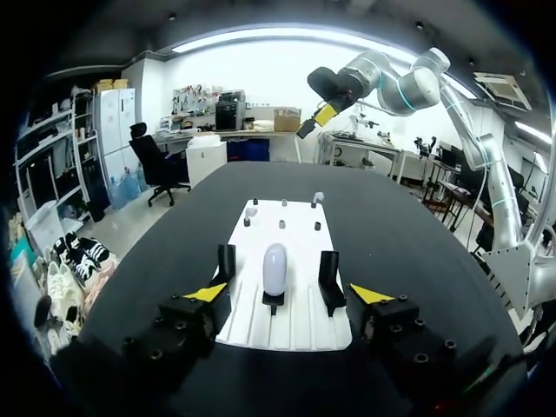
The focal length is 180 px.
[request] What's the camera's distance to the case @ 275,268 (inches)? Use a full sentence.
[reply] The distance from the camera to the case @ 275,268 is 6.5 in.
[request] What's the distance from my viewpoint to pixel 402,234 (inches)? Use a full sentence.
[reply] The distance from the camera to pixel 402,234 is 12.8 in.
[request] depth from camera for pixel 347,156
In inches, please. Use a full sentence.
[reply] Pixel 347,156 sits 118.5 in from the camera.
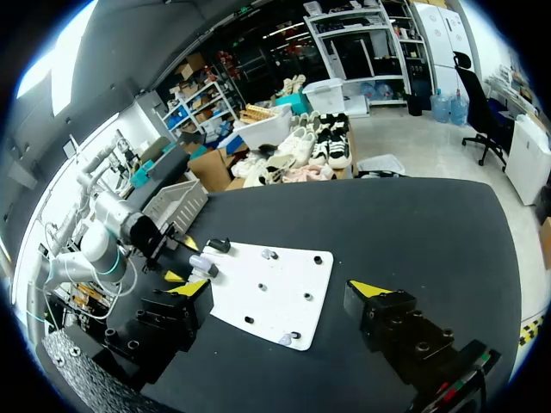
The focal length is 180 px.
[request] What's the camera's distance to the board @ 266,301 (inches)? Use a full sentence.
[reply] The distance from the camera to the board @ 266,301 is 10.4 in.
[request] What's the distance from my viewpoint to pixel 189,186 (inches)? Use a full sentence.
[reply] The distance from the camera to pixel 189,186 is 23.3 in.
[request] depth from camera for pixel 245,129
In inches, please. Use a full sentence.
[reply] Pixel 245,129 sits 46.1 in from the camera.
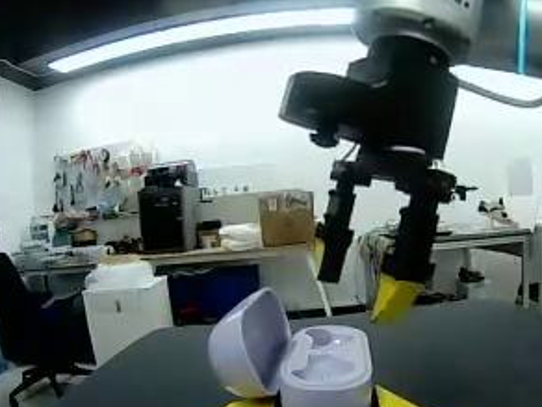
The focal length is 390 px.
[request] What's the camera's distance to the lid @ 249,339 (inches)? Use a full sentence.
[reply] The distance from the camera to the lid @ 249,339 is 4.0 in.
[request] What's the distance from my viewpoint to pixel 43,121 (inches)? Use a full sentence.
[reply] The distance from the camera to pixel 43,121 is 140.3 in.
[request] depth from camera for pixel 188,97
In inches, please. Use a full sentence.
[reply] Pixel 188,97 sits 131.5 in from the camera.
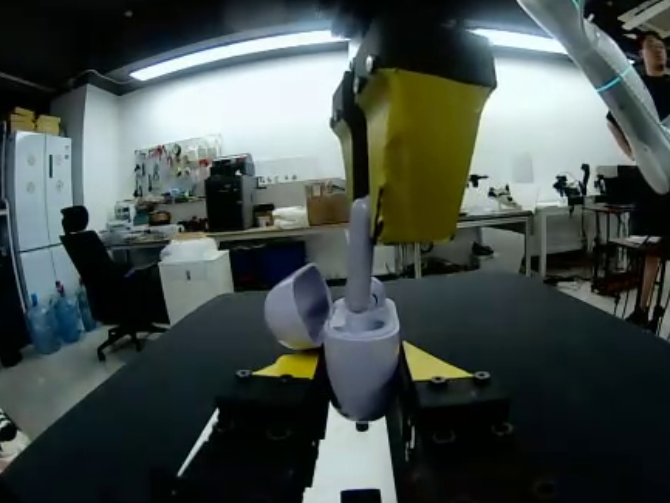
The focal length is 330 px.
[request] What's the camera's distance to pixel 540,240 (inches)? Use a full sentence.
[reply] The distance from the camera to pixel 540,240 is 101.8 in.
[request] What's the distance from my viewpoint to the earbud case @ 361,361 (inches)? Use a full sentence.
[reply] The distance from the camera to the earbud case @ 361,361 is 3.5 in.
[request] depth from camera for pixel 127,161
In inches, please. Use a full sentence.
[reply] Pixel 127,161 sits 126.9 in from the camera.
